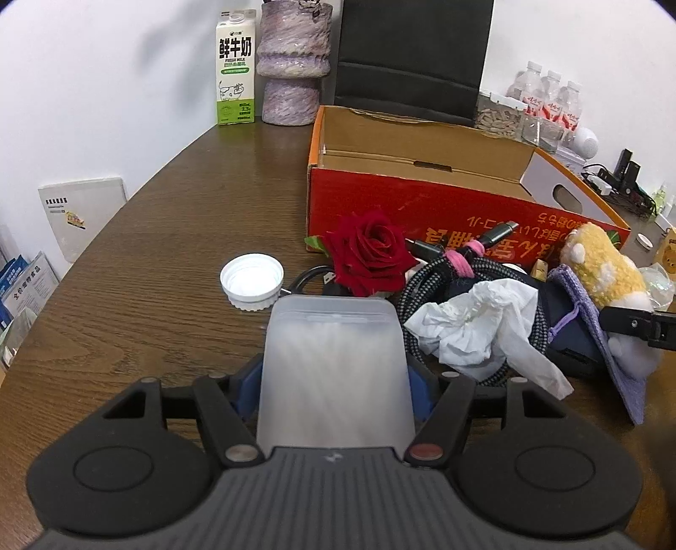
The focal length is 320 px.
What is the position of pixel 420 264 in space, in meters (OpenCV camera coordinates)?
(0.056, -0.013, 0.206)

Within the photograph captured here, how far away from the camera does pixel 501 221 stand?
221mm

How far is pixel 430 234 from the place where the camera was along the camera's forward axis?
0.764ft

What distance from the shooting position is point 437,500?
0.04 meters

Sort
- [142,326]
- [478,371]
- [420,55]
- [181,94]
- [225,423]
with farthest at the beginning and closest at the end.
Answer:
[181,94]
[420,55]
[142,326]
[478,371]
[225,423]

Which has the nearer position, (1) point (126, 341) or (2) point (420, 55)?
(1) point (126, 341)

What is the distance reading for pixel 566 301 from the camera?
0.602ft

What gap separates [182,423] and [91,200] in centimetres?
95.0

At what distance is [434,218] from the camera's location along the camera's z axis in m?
0.22

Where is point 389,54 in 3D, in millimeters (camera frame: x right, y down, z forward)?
(92, -391, 430)

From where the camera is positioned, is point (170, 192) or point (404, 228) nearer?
point (404, 228)

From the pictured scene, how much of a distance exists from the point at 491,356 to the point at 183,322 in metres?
0.19

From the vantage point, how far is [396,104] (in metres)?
0.49

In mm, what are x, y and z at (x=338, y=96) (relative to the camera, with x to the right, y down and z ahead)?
(5, -327, 485)

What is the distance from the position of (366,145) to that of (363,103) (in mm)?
155

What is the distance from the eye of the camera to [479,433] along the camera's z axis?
14.5cm

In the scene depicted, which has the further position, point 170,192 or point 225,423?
point 170,192

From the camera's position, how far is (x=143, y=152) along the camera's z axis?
0.66 m

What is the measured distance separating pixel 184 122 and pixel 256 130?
0.882 feet

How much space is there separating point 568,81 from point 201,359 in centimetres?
86.8

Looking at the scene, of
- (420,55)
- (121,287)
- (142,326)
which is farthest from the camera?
(420,55)

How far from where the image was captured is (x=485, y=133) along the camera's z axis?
1.247 feet

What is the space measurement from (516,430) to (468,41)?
0.59m
